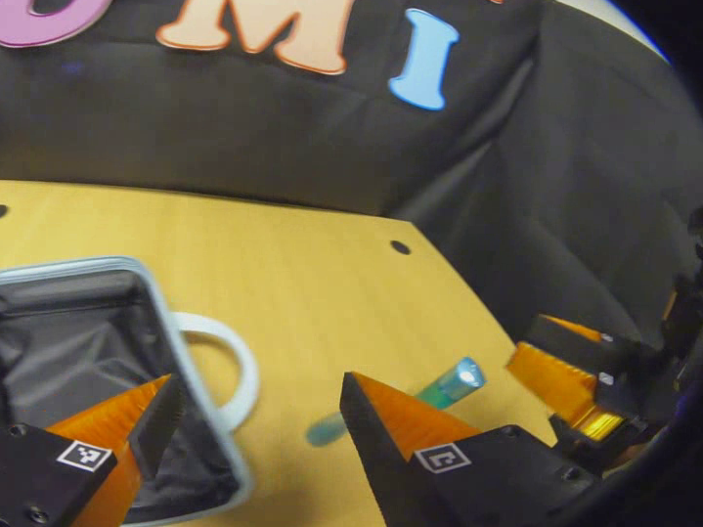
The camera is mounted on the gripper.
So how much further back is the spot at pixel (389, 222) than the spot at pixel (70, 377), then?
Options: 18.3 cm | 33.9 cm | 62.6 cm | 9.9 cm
62.6 cm
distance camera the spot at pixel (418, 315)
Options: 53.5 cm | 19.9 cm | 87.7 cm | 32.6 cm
53.5 cm
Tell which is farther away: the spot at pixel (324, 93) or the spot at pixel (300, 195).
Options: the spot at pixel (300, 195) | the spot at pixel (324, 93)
the spot at pixel (300, 195)
